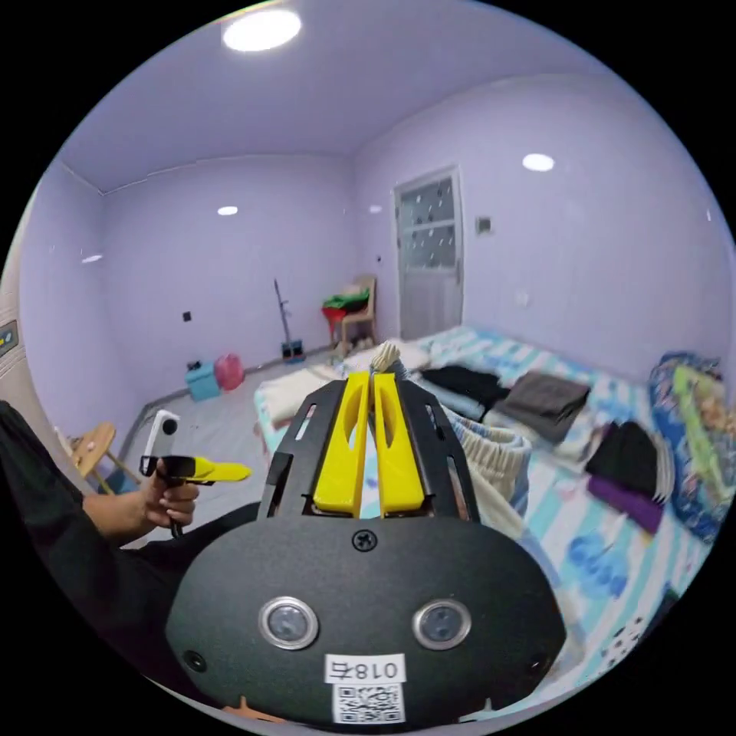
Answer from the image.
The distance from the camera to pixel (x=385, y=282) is 8 ft.
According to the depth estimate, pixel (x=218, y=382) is 7 ft from the camera.
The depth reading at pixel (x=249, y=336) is 7 ft.
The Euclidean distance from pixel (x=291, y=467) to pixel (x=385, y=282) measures 8 ft.
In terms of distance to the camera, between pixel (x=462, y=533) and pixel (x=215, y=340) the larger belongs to pixel (x=215, y=340).
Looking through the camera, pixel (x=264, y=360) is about 8 ft away.
